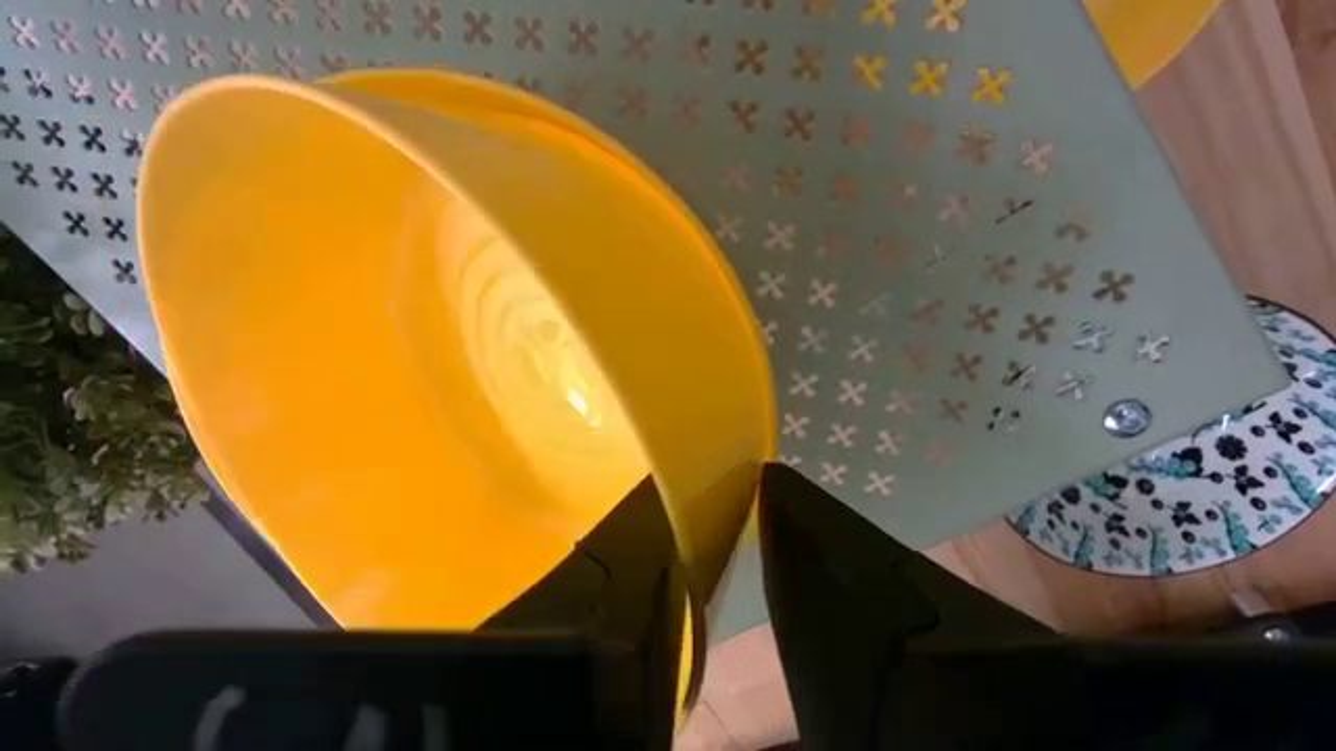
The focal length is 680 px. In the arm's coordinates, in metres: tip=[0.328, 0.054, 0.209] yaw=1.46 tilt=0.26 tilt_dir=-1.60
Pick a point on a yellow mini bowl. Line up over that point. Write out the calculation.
Yellow mini bowl: pixel (462, 334)
Spot straight below the gripper: (736, 499)
Offset right in the image ≈ -0.071 m
Offset up in the image ≈ 0.012 m
Image right, in the arm's axes = (cos(yaw), sin(yaw)) = (cos(1.46), sin(1.46)) = (0.111, 0.994)
Image up, in the arm's axes = (-sin(yaw), cos(yaw)) = (-0.994, 0.111)
Move = offset right * image right + offset up * image up = -0.071 * (0.111, 0.994) + 0.012 * (-0.994, 0.111) = (-0.020, -0.069) m
New position = tip + move = (0.328, 0.054) + (-0.020, -0.069) = (0.308, -0.015) m
Distance to move = sqrt((-0.020)^2 + (-0.069)^2) = 0.072 m
Lined up before moving (within 0.02 m)? 0.072 >= 0.02, so no
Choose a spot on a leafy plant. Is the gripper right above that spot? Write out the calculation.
Leafy plant: pixel (99, 455)
Spot straight below the gripper: (736, 499)
Offset right in the image ≈ -0.222 m
Offset up in the image ≈ -0.044 m (measured in the arm's xy plane; from this camera angle, the point appears above the landing spot)
Image right, in the arm's axes = (cos(yaw), sin(yaw)) = (cos(1.46), sin(1.46)) = (0.111, 0.994)
Image up, in the arm's axes = (-sin(yaw), cos(yaw)) = (-0.994, 0.111)
Move = offset right * image right + offset up * image up = -0.222 * (0.111, 0.994) + (-0.044) * (-0.994, 0.111) = (0.019, -0.226) m
New position = tip + move = (0.328, 0.054) + (0.019, -0.226) = (0.347, -0.172) m
Distance to move = sqrt(0.019^2 + (-0.226)^2) = 0.227 m
Lined up (within 0.02 m)? 0.227 >= 0.02, so no
